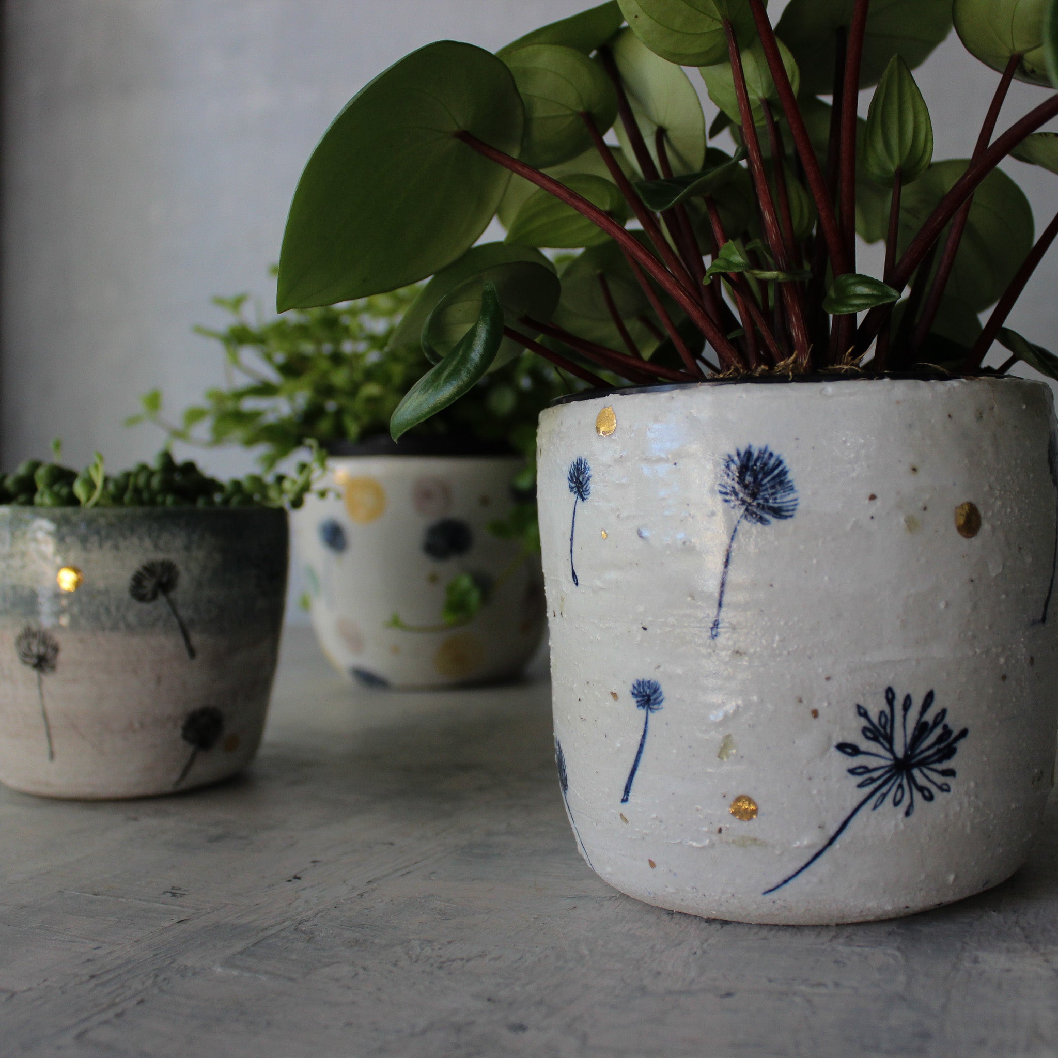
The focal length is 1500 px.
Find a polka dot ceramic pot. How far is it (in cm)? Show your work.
Location: (418, 571)
Endpoints: (329, 459), (511, 677)
Size in pixels = √((511 - 329)² + (677 - 459)²) = 284 px
True size ≈ 11.8 cm
Depth = focal length · true size / size in pixels = 1500 · 11.8 / 284 = 62.3 cm
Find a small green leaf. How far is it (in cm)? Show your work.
Location: (400, 178)
Endpoints: (283, 309), (497, 59)
Size in pixels = √((497 - 283)² + (309 - 59)²) = 329 px
True size ≈ 7.6 cm
Depth = focal length · true size / size in pixels = 1500 · 7.6 / 329 = 34.7 cm
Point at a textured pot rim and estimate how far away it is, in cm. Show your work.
Location: (768, 382)
Endpoints: (553, 403), (1043, 382)
Size in pixels = √((1043 - 553)² + (403 - 382)²) = 490 px
True size ≈ 11.0 cm
Depth = focal length · true size / size in pixels = 1500 · 11.0 / 490 = 33.7 cm
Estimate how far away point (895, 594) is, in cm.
31.9
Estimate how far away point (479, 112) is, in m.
0.35
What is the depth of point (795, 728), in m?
0.32
